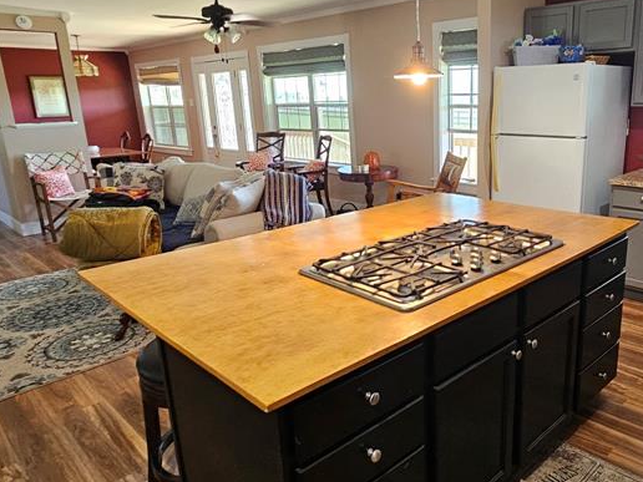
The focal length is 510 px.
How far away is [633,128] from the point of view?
11.7ft

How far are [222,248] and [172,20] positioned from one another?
19.0 ft

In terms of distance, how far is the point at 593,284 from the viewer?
1.94 meters

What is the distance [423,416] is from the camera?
4.63 ft

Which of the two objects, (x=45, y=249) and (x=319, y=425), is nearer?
(x=319, y=425)

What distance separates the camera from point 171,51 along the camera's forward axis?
9.44 m

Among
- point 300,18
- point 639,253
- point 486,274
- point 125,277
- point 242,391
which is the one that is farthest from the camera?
point 300,18

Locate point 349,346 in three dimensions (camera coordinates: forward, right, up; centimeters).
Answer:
(125, 8, -26)

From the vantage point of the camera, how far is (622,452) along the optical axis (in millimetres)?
1941

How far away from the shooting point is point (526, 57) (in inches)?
141

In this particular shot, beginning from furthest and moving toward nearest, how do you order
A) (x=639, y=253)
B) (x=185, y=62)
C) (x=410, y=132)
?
1. (x=185, y=62)
2. (x=410, y=132)
3. (x=639, y=253)

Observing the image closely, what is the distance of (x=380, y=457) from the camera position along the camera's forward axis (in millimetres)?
1321

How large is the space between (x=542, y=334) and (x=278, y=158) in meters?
5.32

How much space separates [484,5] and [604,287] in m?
2.59

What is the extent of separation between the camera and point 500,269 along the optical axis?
5.32 ft

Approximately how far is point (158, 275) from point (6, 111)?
5472 mm

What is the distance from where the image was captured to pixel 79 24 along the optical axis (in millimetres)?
7564

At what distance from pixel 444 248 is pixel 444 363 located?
0.60 metres

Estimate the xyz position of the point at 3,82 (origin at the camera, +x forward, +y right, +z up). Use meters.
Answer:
(6.36, -3.24, 1.69)

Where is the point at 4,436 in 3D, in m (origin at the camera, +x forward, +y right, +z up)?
(2.74, -1.40, -0.91)

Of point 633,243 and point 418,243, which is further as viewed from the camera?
point 633,243

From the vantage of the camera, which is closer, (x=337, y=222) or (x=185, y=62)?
(x=337, y=222)

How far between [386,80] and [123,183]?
3055 mm
